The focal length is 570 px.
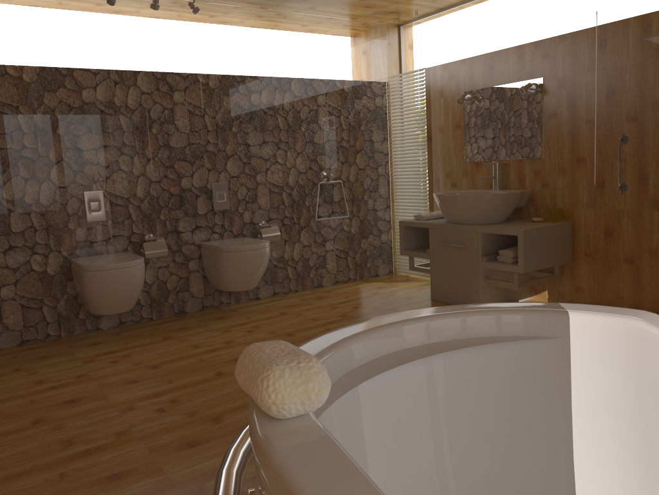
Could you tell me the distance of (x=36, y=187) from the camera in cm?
354

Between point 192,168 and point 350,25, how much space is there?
1.83 metres

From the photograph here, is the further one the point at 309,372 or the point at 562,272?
the point at 562,272

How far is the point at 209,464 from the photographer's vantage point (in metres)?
2.00

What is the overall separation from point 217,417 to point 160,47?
104 inches

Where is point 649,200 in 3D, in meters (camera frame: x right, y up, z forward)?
(1.51, 0.22, 2.69)

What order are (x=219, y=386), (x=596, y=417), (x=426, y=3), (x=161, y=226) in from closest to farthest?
(x=596, y=417), (x=219, y=386), (x=161, y=226), (x=426, y=3)

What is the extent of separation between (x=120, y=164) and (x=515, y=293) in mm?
2822

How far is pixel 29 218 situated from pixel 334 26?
273cm

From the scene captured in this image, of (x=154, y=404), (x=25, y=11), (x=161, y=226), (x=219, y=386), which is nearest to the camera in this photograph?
(x=154, y=404)

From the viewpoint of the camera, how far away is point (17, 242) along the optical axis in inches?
138

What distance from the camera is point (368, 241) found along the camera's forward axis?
198 inches

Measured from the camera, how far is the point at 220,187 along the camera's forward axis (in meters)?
4.20

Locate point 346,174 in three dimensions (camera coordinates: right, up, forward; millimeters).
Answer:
(145, 614, 4838)

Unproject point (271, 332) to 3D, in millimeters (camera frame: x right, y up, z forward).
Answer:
(-360, -534, 3571)

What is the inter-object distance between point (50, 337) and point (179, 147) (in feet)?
4.97

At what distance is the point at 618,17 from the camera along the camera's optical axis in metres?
2.60

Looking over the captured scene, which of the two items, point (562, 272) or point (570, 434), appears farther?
point (562, 272)

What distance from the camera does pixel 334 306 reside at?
4154 mm

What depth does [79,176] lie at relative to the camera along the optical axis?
367cm

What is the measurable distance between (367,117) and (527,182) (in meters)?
1.57

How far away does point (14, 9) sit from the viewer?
3.39 metres
